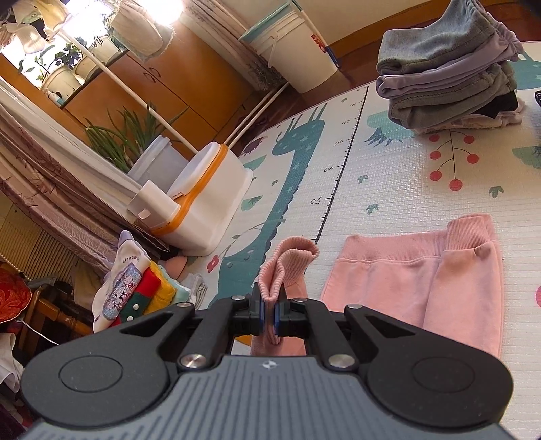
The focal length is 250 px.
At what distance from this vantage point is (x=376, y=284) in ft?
1.024

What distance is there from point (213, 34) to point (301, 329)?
1700mm

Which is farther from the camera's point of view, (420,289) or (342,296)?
(342,296)

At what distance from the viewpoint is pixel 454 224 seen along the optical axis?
24.6cm

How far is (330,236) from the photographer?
446 millimetres

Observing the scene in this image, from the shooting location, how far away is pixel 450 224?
25.0cm

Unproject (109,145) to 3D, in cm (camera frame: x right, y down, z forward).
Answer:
(-80.4, -42.2, 104.9)

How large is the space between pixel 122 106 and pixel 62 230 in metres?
0.824

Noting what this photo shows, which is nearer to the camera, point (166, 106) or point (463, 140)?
point (463, 140)

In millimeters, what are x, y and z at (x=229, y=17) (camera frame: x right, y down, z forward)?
(-233, -1279, 1117)

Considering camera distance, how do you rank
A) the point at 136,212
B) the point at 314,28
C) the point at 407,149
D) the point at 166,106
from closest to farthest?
the point at 407,149 → the point at 136,212 → the point at 314,28 → the point at 166,106

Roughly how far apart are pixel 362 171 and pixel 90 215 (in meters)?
0.828

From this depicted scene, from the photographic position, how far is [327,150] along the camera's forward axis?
0.633 metres

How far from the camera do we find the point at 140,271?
50.6 centimetres

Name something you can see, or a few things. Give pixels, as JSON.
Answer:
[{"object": "orange band", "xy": [193, 197]}]

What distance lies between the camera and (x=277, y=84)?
1.394 metres

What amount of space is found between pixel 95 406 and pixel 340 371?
0.058m

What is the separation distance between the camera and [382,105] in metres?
0.574
